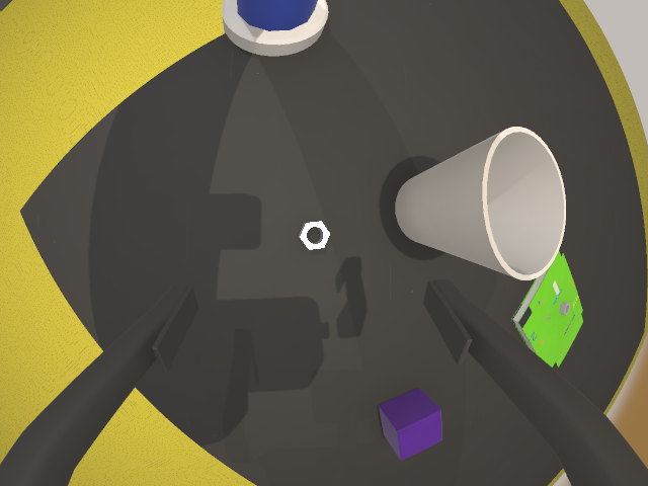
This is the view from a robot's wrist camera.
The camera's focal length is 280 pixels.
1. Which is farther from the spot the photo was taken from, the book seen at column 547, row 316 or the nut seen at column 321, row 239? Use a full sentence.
Given the book seen at column 547, row 316 and the nut seen at column 321, row 239, the farther one from the lens is the book.
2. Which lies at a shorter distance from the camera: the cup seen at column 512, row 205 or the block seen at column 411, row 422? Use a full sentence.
Between the cup seen at column 512, row 205 and the block seen at column 411, row 422, the lens is nearest to the cup.
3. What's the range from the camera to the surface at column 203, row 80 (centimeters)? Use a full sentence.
Relative to the camera, the surface at column 203, row 80 sits at a depth of 18.4 cm.
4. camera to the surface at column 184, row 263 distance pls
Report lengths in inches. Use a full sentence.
The distance between the lens and the surface at column 184, row 263 is 7.6 in.
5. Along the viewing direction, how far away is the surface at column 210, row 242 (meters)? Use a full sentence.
The surface at column 210, row 242 sits 0.196 m from the camera.
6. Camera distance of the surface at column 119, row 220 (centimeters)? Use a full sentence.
In this image, the depth of the surface at column 119, row 220 is roughly 17.7 cm.
